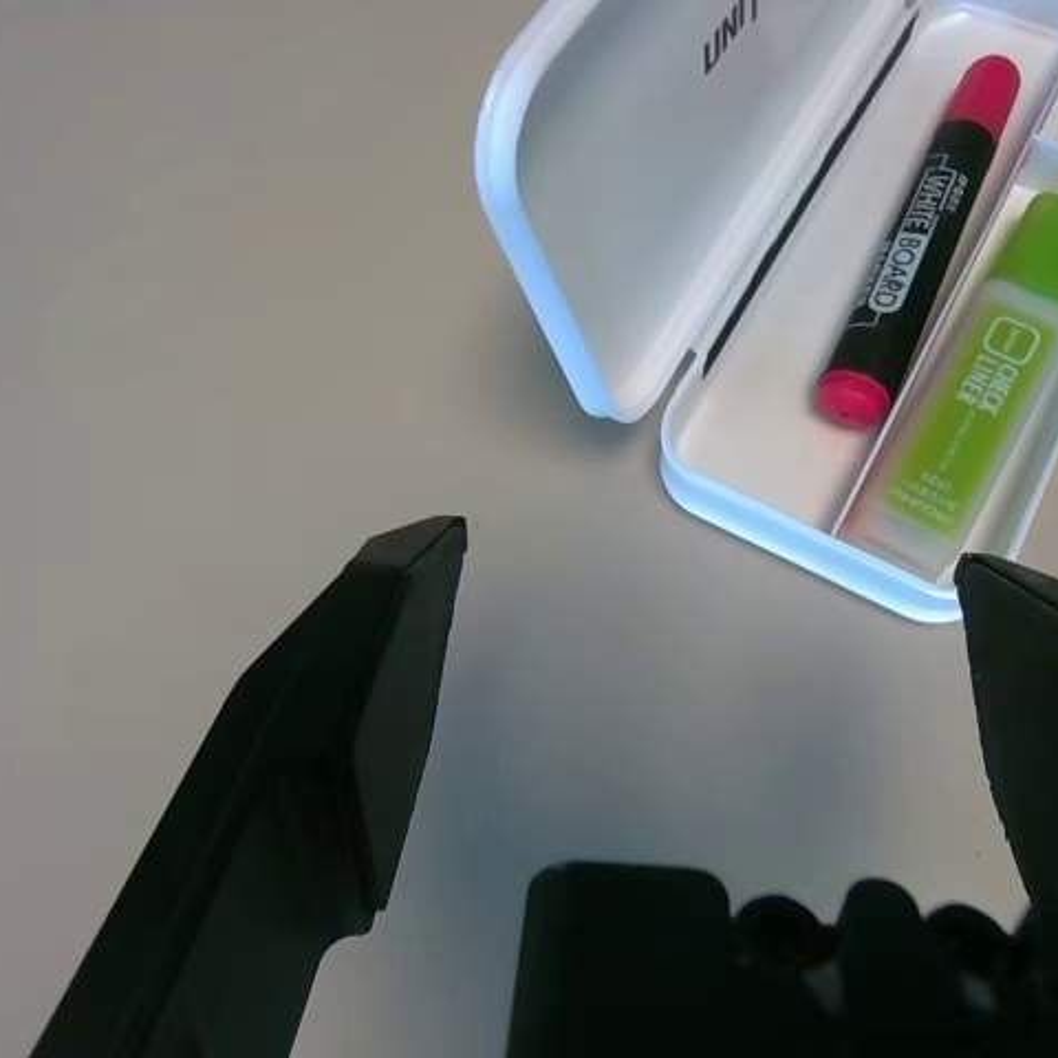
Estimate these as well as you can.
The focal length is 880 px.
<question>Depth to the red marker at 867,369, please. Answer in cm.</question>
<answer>21cm</answer>
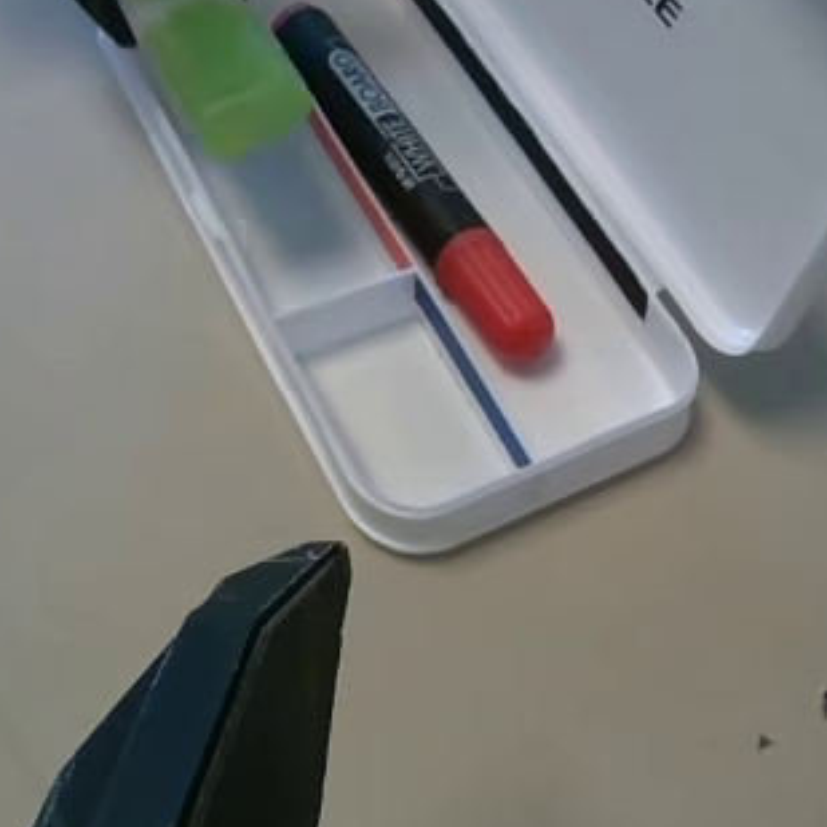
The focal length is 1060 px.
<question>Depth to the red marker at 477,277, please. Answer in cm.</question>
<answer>25cm</answer>
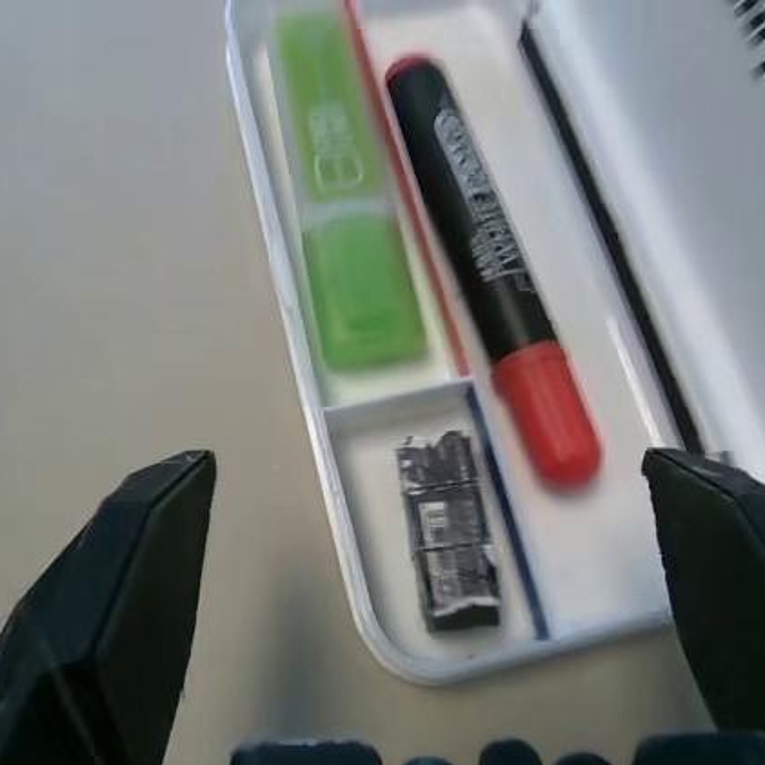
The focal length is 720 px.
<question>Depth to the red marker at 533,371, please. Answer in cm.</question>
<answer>17cm</answer>
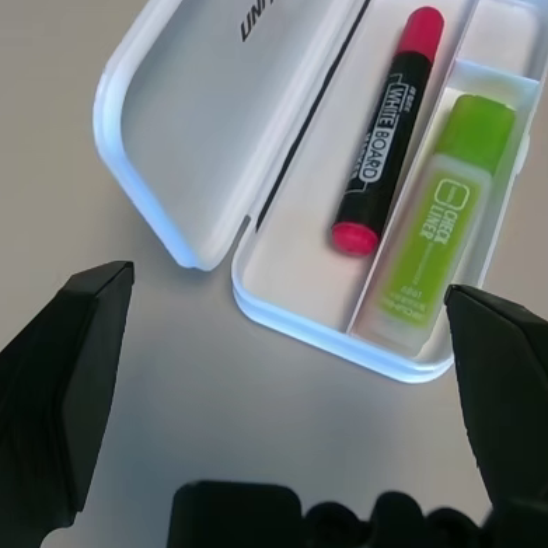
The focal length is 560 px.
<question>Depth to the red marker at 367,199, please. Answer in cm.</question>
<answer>20cm</answer>
